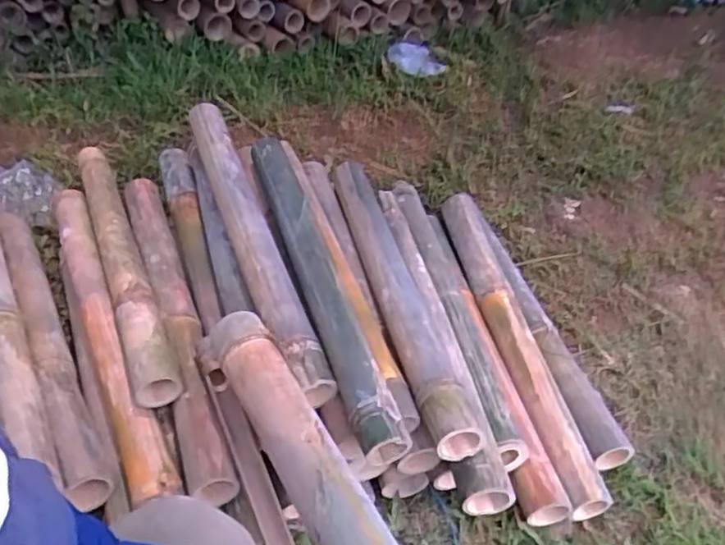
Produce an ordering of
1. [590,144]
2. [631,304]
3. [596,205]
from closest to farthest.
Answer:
[631,304], [596,205], [590,144]

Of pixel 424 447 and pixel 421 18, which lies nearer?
pixel 424 447

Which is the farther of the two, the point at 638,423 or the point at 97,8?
the point at 97,8

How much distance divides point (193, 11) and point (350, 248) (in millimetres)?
1085

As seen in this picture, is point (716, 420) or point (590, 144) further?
point (590, 144)

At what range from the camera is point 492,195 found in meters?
1.38

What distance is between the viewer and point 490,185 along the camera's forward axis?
1.40 m

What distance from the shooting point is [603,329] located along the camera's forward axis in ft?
3.62

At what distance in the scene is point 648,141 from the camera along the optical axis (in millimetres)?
1678

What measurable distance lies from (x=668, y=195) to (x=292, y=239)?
1.04m

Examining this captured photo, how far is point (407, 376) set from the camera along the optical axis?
2.530 feet

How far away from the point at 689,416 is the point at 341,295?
1.922 ft

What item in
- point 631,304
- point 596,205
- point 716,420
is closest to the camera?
point 716,420

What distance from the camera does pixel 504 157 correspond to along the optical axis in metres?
1.52

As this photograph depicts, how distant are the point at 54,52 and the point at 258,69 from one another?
1.741 ft

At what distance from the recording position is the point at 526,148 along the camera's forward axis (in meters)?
1.57

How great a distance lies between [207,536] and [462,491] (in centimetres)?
36.4

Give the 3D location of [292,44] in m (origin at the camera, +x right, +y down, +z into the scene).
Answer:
(-0.206, -0.668, 1.839)

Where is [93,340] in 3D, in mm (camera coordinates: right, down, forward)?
(-376, 94, 875)

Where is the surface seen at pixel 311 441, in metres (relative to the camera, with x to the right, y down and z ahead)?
(-0.051, 0.167, 0.623)

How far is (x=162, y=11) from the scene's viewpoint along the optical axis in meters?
1.75

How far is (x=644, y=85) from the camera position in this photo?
6.301 feet

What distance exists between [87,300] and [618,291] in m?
0.92
